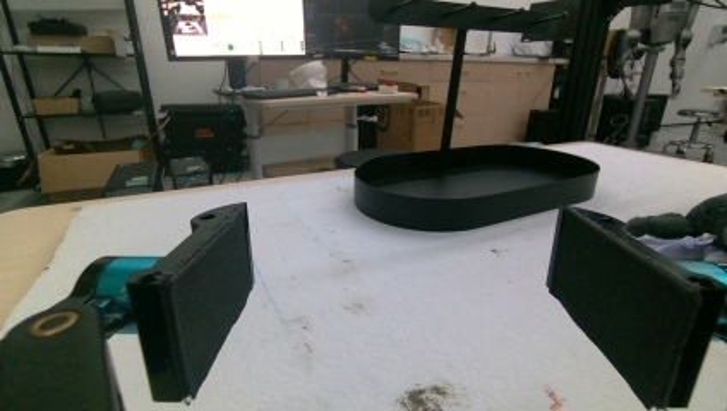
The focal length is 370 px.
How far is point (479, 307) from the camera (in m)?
0.237
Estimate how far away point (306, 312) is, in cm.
23.0
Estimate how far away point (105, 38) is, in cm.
246.9
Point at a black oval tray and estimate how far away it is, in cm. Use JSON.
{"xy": [475, 199], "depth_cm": 34.3}
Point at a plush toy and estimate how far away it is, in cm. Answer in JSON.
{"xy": [684, 226], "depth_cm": 29.8}
